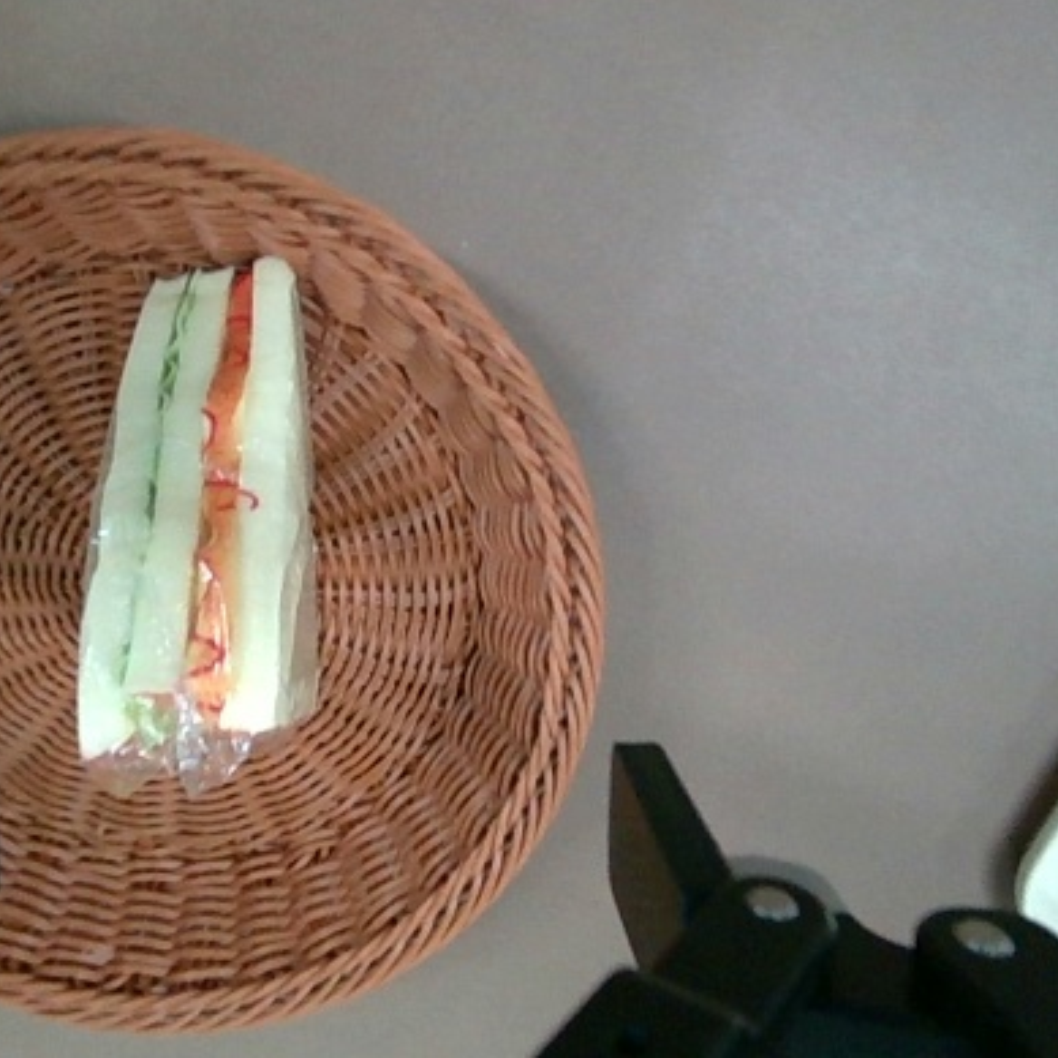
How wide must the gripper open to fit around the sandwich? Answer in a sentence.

The width of the sandwich is 56 mm.

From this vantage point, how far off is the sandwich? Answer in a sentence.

The depth of the sandwich is 269 mm.

